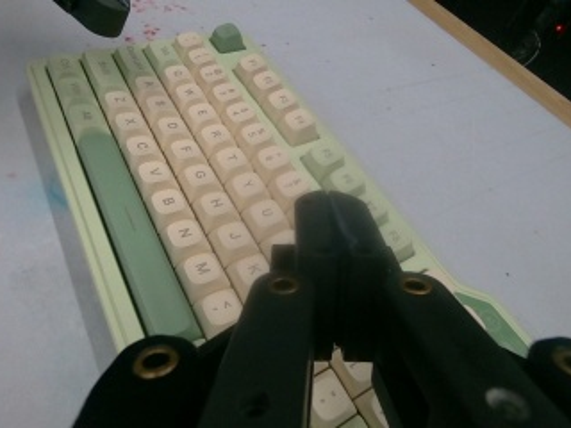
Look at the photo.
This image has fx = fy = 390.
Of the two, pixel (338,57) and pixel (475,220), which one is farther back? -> Pixel (338,57)
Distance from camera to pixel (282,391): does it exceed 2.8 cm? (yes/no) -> Yes
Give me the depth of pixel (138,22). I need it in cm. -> 31.4 cm
